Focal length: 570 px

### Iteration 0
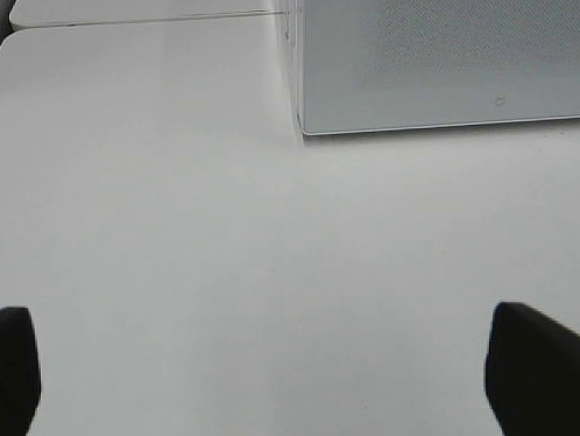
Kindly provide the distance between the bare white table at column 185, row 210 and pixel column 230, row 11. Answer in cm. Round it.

30

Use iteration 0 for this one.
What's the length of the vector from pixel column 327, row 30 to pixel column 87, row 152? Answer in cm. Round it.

25

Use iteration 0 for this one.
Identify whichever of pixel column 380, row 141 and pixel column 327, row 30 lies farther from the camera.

pixel column 380, row 141


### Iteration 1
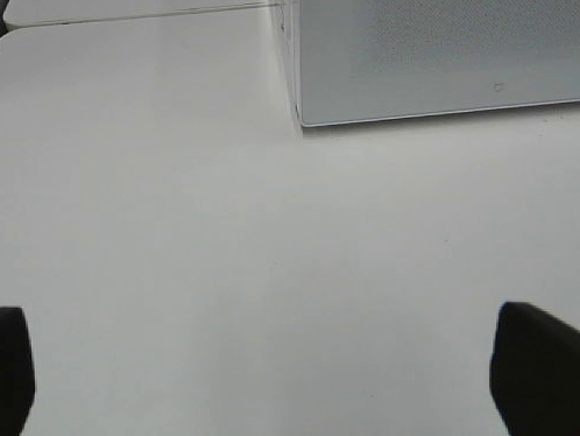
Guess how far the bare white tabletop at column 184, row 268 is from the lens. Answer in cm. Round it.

43

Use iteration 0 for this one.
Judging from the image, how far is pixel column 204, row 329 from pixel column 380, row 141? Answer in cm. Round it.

23

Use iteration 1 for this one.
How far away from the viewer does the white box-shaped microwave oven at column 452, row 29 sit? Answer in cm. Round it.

44

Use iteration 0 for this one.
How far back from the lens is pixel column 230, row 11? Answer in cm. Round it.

66

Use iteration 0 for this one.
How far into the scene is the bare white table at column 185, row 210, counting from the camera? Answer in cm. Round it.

47

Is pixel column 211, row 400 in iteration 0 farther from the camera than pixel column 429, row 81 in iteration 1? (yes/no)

No.

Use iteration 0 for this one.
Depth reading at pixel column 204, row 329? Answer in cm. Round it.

40

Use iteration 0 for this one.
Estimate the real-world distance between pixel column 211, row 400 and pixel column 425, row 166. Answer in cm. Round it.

26

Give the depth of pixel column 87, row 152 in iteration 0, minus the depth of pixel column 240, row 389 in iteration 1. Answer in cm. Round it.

15

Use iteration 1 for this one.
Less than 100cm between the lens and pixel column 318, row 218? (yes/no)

Yes.

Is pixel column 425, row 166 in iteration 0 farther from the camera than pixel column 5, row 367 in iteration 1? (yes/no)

Yes.

